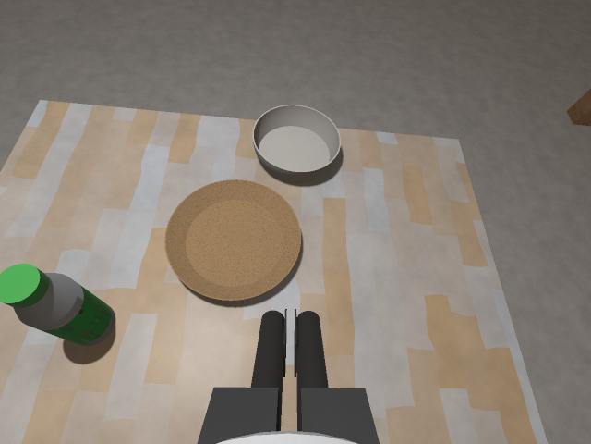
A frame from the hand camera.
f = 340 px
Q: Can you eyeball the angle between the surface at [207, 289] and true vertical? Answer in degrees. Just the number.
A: 50
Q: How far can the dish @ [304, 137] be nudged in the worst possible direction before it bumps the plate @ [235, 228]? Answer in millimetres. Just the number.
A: 26
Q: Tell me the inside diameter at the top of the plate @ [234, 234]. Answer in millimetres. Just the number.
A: 159
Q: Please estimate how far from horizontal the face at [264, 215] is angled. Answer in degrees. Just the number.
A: 1
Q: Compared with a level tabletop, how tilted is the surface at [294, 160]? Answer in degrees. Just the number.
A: 0
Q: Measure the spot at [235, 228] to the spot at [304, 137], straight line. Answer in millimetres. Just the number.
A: 190
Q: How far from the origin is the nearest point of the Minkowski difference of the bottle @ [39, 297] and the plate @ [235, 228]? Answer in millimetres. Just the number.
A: 73
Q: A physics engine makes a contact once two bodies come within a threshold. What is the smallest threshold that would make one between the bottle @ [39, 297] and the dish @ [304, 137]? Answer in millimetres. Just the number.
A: 250
